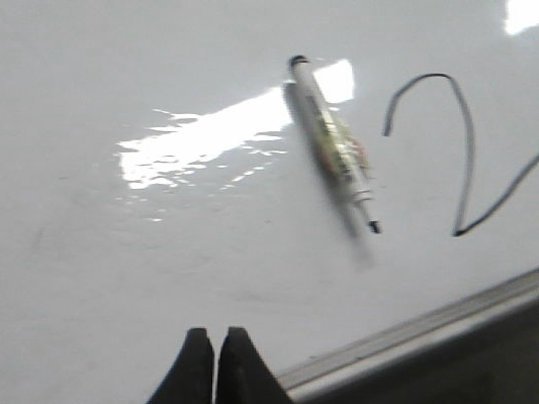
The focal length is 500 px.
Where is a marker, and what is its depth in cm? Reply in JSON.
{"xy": [342, 154], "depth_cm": 31.7}
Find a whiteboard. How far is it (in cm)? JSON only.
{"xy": [108, 187], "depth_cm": 32.3}
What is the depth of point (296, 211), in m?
0.33
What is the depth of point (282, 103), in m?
0.35
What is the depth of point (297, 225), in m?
0.32
